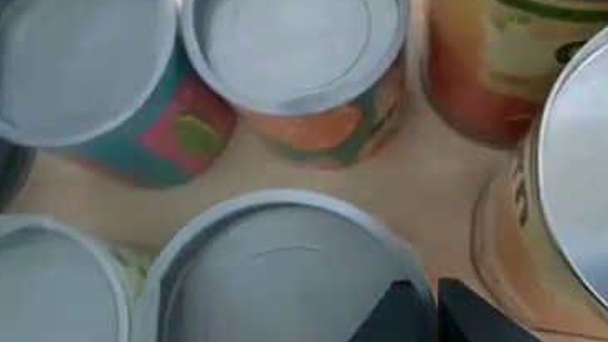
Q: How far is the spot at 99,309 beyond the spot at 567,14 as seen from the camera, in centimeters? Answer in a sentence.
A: It's 4 centimetres farther away.
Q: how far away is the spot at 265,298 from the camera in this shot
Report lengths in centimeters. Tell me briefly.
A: Depth: 11 centimetres.
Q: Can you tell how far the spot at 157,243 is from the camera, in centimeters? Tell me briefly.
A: Somewhere near 21 centimetres.
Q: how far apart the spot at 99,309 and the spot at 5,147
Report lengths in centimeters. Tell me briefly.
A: Best guess: 9 centimetres.
